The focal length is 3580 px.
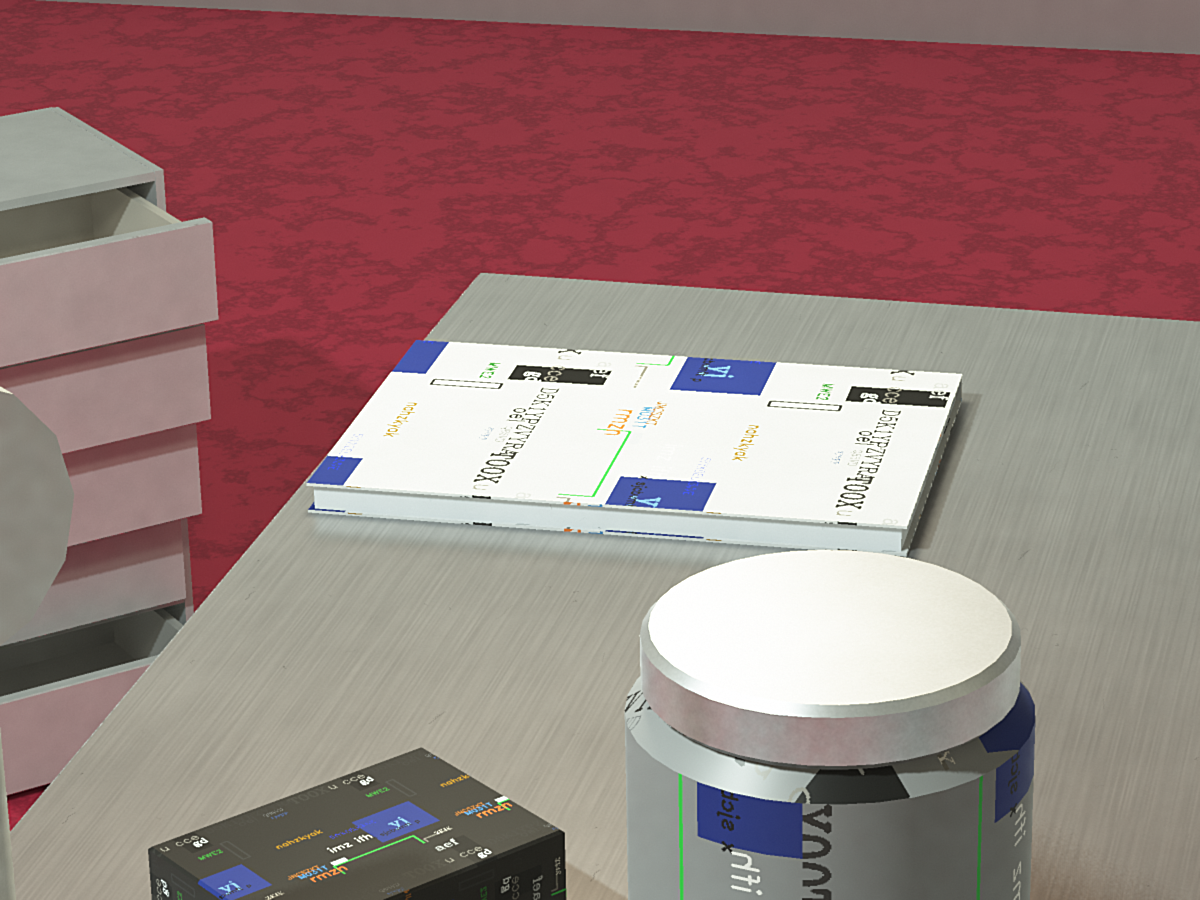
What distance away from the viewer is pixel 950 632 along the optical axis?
0.760 m

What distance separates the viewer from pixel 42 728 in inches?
109.29

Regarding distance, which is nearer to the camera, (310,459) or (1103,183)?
(310,459)

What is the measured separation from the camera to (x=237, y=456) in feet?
11.257

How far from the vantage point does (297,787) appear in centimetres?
101.9

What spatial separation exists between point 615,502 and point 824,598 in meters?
0.403

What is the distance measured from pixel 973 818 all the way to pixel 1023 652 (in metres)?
0.351

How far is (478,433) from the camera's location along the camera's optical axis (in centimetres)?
123.5

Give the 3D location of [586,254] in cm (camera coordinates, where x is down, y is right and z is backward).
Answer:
(-21.6, -1.5, -395.3)

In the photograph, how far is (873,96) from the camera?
176.62 inches

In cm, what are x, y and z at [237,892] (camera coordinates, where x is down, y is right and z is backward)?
(11.2, -9.2, -90.4)

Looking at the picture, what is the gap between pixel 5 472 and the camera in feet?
2.440

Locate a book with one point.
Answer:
(646,447)

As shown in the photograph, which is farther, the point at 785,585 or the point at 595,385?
the point at 595,385

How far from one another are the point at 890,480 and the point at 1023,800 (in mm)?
434

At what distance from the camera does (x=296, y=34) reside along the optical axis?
4801mm

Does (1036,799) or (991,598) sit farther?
(1036,799)

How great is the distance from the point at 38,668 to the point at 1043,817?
2.077 metres
